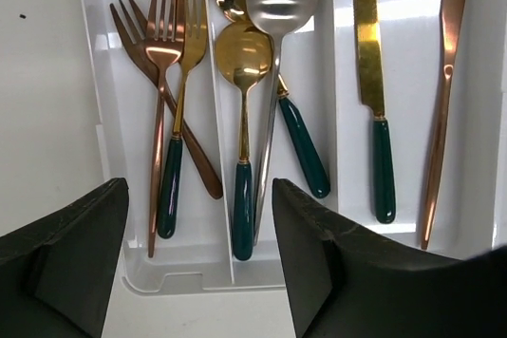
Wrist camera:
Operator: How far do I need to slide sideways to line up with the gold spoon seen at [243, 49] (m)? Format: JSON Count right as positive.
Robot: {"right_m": 0.029}
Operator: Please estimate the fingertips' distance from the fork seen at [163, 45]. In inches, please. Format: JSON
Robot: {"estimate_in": 5.8}
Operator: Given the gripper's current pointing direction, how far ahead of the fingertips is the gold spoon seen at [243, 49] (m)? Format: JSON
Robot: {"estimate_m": 0.134}
